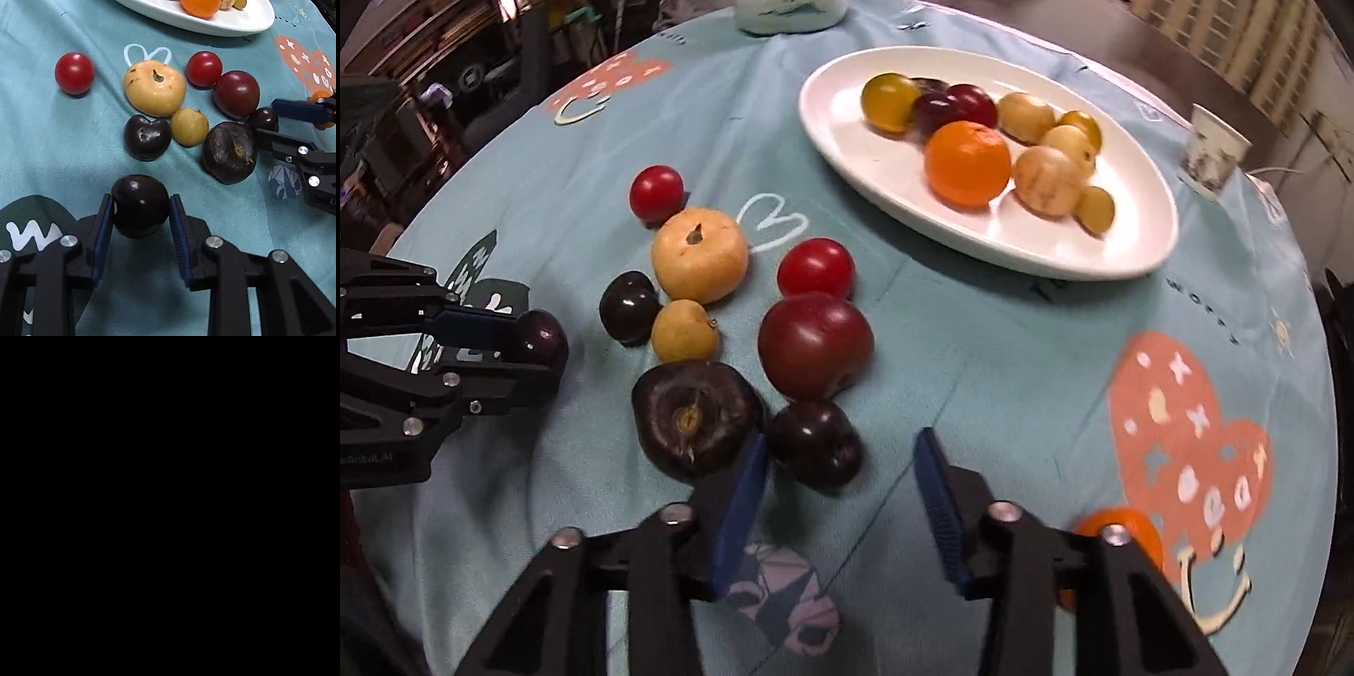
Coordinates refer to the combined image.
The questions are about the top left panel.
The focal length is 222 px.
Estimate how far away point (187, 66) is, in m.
0.178
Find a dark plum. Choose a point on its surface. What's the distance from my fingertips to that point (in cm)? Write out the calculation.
Where the fingertips would meet: pixel (140, 200), depth ≈ 13.1 cm
Dark plum: pixel (140, 205), depth ≈ 10.9 cm
Ahead = object depth - fingertip depth = 10.9 - 13.1 = -2.2 cm
Right of the fingertips ≈ 0.0 cm
Down from the fingertips ≈ -0.3 cm
Straight-line distance = √(ahead² + right² + down²) = √((-2.2)² + 0.0² + (-0.3)²) = 2.2 cm
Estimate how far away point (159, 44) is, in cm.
19.3
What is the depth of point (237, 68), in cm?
20.2
